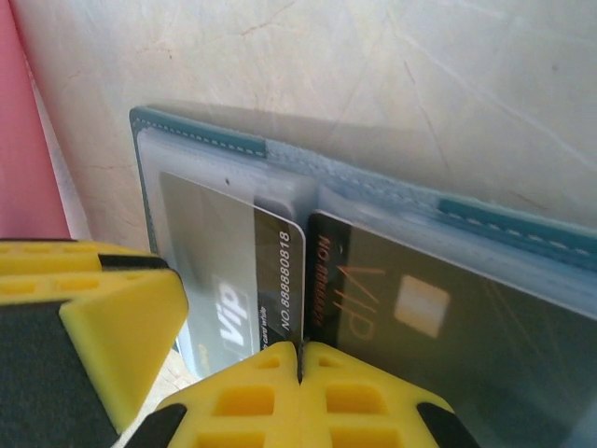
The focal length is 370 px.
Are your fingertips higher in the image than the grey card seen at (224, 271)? No.
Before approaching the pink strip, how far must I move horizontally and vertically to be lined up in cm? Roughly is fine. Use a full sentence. Aiming the tool tip at the pink strip without moving forward requires 11 centimeters left and 5 centimeters up.
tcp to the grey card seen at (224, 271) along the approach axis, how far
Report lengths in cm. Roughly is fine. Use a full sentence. The approach-axis offset between the TCP and the grey card seen at (224, 271) is 2 centimeters.
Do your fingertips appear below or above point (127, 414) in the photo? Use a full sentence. In the photo, the fingertips are above point (127, 414).
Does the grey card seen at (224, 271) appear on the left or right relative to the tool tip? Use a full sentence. The lateral correction needed for the grey card seen at (224, 271) is to the left.
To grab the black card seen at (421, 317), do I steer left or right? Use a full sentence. The lateral correction needed for the black card seen at (421, 317) is to the right.
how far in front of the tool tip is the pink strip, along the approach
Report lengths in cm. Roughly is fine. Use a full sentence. The fingertips would draw even with the pink strip after a forward move of 8 centimeters.
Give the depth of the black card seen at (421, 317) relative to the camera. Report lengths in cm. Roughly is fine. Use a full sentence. From the look of it, the black card seen at (421, 317) is 7 centimeters from the camera.
